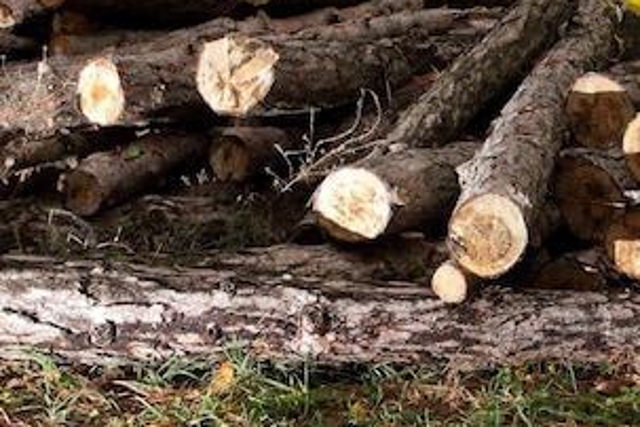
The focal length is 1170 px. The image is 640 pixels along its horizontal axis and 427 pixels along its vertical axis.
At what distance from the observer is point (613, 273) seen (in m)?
5.18

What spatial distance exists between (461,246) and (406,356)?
51 cm

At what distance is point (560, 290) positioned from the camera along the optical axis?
16.5ft

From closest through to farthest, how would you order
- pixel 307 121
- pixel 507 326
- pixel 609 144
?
pixel 507 326 < pixel 609 144 < pixel 307 121

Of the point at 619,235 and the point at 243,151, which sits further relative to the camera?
the point at 243,151

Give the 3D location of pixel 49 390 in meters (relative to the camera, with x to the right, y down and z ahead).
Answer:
(-1.07, 0.70, 4.82)

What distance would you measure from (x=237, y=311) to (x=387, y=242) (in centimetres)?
87

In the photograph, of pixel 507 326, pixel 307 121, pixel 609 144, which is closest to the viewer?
pixel 507 326

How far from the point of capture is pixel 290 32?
7.76 metres

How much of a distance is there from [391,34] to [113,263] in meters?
3.49

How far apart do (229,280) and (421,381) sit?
896mm

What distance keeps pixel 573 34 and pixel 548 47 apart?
0.18 metres

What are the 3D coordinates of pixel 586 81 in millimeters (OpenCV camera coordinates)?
(1362, -675, 5869)

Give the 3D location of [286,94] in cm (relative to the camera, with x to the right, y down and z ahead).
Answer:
(-18, -64, 629)

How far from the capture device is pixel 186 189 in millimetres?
6668

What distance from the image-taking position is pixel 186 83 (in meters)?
6.28

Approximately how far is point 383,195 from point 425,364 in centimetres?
77

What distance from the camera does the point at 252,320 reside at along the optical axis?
4831 mm

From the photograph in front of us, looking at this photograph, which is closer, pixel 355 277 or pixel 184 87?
pixel 355 277

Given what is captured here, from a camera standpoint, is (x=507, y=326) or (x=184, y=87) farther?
(x=184, y=87)

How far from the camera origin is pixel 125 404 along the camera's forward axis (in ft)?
15.6

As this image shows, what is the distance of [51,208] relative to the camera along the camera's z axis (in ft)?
20.9

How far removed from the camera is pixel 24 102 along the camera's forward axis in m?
6.52
